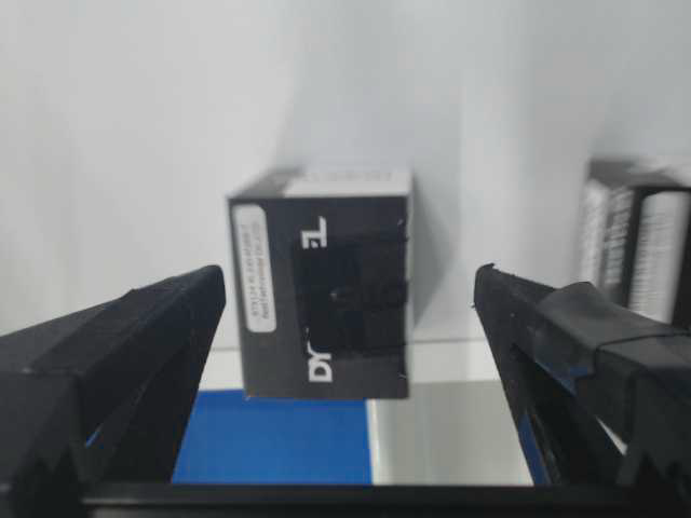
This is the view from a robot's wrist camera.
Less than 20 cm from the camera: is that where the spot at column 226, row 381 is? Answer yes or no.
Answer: No
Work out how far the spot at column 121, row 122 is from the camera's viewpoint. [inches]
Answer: 9.4
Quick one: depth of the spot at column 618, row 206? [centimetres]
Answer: 18.3
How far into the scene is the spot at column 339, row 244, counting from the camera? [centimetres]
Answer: 18.7
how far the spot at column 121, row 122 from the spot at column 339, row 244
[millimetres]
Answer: 100
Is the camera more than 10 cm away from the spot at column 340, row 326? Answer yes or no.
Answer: Yes
